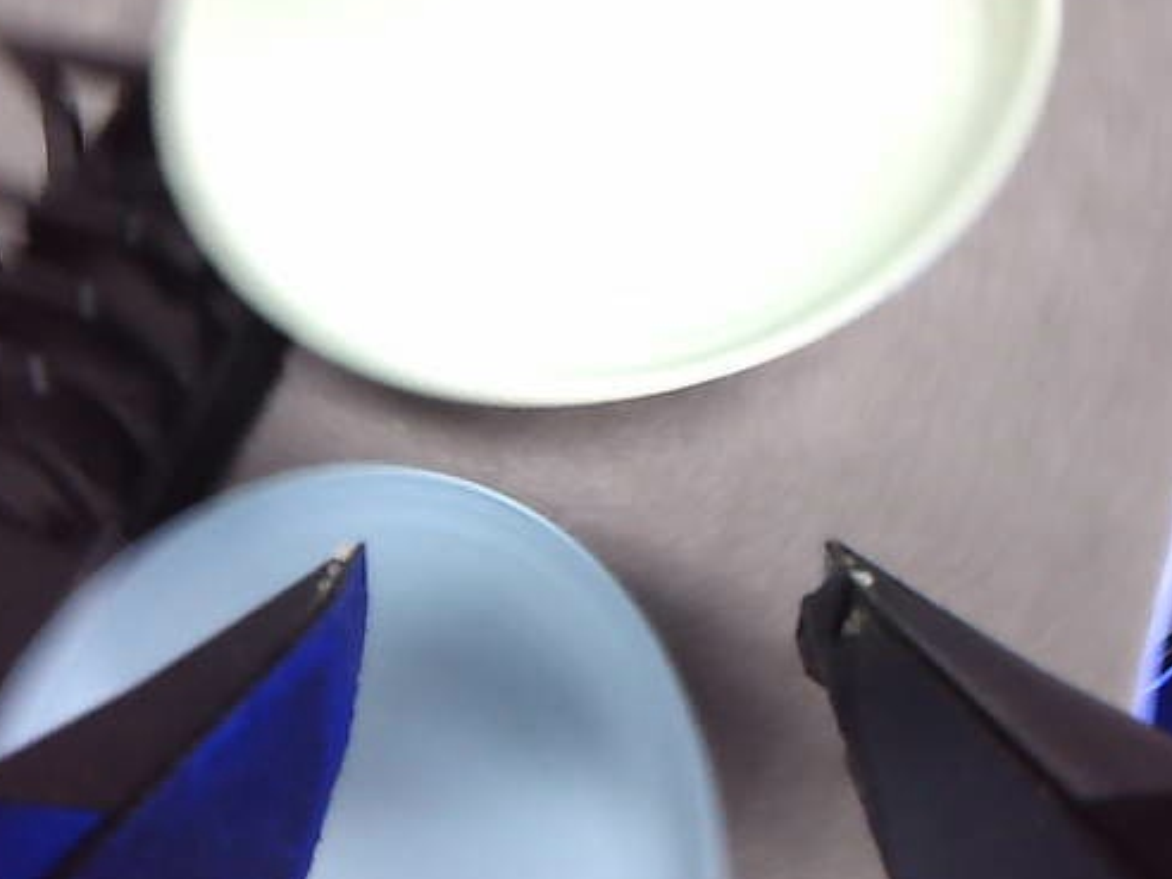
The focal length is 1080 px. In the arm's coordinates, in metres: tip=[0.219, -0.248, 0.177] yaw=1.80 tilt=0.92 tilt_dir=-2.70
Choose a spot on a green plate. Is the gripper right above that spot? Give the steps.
Green plate: pixel (601, 77)
Where the gripper would land: (786, 829)
Offset right in the picture ≈ -0.026 m
Offset up in the picture ≈ 0.192 m
Picture right, in the arm's axes = (cos(yaw), sin(yaw)) = (cos(1.80), sin(1.80)) = (-0.227, 0.974)
Picture up, in the arm's axes = (-sin(yaw), cos(yaw)) = (-0.974, -0.227)
Move = offset right × picture right + offset up × picture up = -0.026 × (-0.227, 0.974) + 0.192 × (-0.974, -0.227) = (-0.181, -0.069) m
Goal = tip + move = (0.219, -0.248) + (-0.181, -0.069) = (0.038, -0.317) m
Length of the move = √((-0.181)² + (-0.069)²) = 0.194 m
Lined up (within 0.02 m)? 0.194 ≥ 0.02, so no
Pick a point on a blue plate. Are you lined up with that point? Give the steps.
Blue plate: pixel (432, 742)
Where the gripper would land: (786, 829)
Offset right in the picture ≈ -0.093 m
Offset up in the picture ≈ 0.026 m
Picture right, in the arm's axes = (cos(yaw), sin(yaw)) = (cos(1.80), sin(1.80)) = (-0.227, 0.974)
Picture up, in the arm's axes = (-sin(yaw), cos(yaw)) = (-0.974, -0.227)
Move = offset right × picture right + offset up × picture up = -0.093 × (-0.227, 0.974) + 0.026 × (-0.974, -0.227) = (-0.004, -0.096) m
Goal = tip + move = (0.219, -0.248) + (-0.004, -0.096) = (0.215, -0.344) m
Length of the move = √((-0.004)² + (-0.096)²) = 0.096 m
Lined up (within 0.02 m)? 0.096 ≥ 0.02, so no
